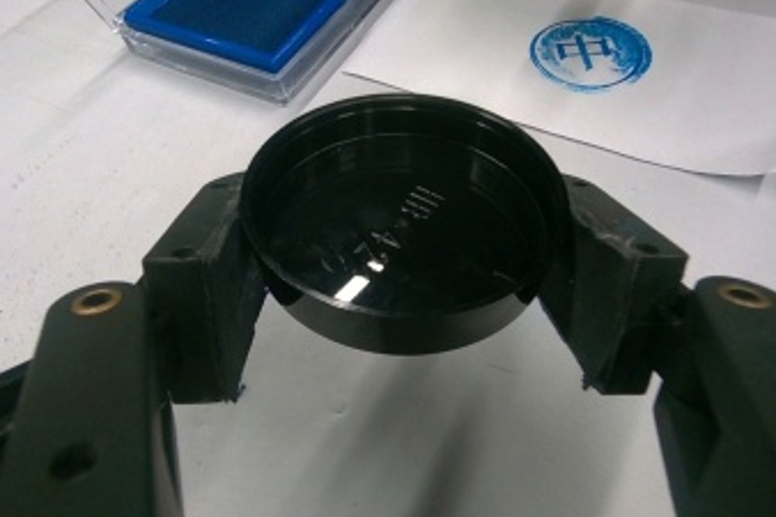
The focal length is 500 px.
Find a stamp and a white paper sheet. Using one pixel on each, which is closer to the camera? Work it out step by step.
Stamp: at (591, 51), depth ≈ 18.8 cm
White paper sheet: at (696, 118), depth ≈ 16.5 cm
Depths: 16.5 < 18.8
Closer: white paper sheet
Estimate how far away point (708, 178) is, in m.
0.153
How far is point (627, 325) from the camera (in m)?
0.067
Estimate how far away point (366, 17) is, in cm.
21.5
